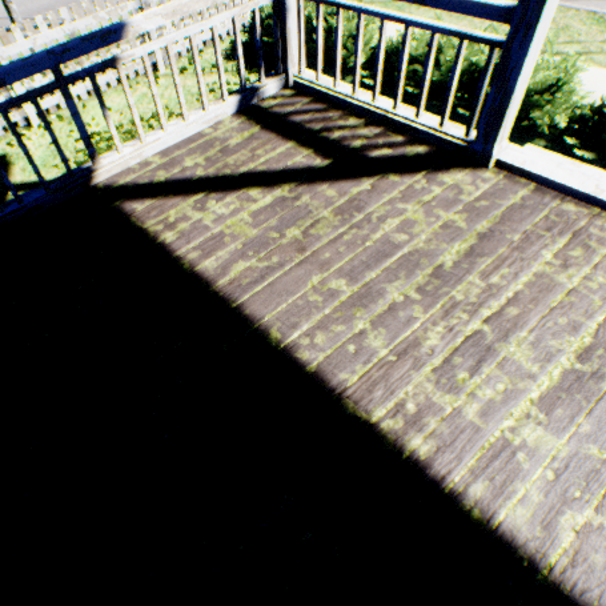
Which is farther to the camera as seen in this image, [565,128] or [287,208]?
[565,128]

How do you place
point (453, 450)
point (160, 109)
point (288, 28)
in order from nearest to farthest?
point (453, 450), point (160, 109), point (288, 28)

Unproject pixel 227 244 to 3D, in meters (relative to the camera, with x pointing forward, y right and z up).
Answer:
(3.44, -0.62, 0.46)

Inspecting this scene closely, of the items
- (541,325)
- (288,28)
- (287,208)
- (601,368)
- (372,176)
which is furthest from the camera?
(288,28)

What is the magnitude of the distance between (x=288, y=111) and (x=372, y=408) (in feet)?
11.8

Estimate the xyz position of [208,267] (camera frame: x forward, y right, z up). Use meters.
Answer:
(3.28, -0.74, 0.27)

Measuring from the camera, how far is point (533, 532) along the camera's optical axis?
203 cm

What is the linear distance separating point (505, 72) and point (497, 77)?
66 millimetres

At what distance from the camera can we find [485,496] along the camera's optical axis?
2139 millimetres

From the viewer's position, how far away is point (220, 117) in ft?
15.6

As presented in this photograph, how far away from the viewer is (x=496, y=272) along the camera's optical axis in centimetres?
317

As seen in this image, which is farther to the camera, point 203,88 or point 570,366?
point 203,88

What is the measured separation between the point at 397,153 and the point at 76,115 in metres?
2.87

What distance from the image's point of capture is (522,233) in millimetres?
3425

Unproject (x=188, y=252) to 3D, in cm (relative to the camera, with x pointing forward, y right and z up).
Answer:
(339, -93, 40)

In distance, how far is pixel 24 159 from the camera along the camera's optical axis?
251 inches

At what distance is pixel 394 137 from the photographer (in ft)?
14.4

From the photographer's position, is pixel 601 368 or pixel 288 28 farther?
pixel 288 28

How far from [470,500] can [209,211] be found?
9.55 ft

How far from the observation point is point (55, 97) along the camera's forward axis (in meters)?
7.05

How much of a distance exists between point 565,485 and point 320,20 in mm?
4517

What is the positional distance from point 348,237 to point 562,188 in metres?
1.74

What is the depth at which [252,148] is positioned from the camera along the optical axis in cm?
438
